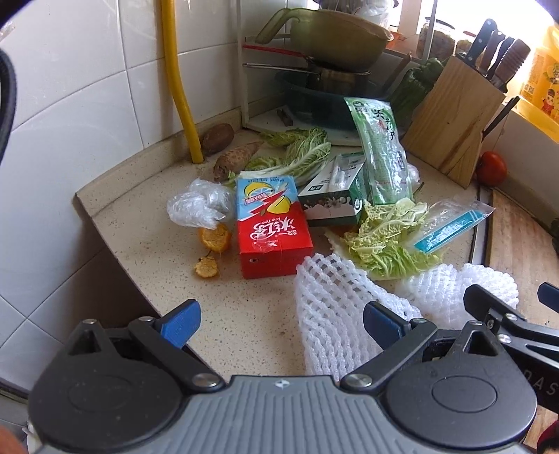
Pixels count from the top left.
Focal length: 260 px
Q: Which of the red drink carton at pixel <269, 231> and the yellow hose at pixel <178, 80> is the camera farther from?
1. the yellow hose
2. the red drink carton
A: 1
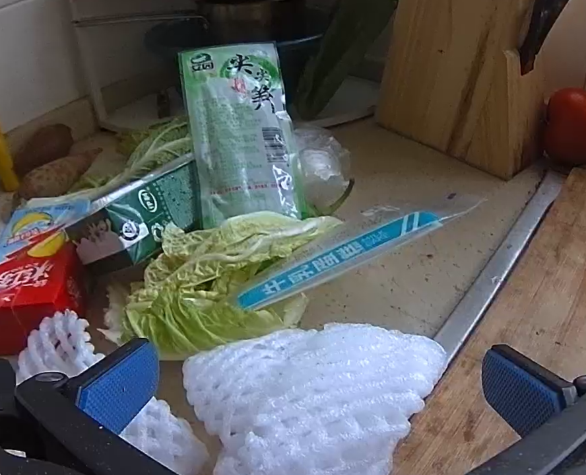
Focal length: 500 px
Q: Which of the tomato at pixel <578, 124> and the spot at <296, 380> is the camera farther from?
1. the spot at <296, 380>
2. the tomato at pixel <578, 124>
A: 2
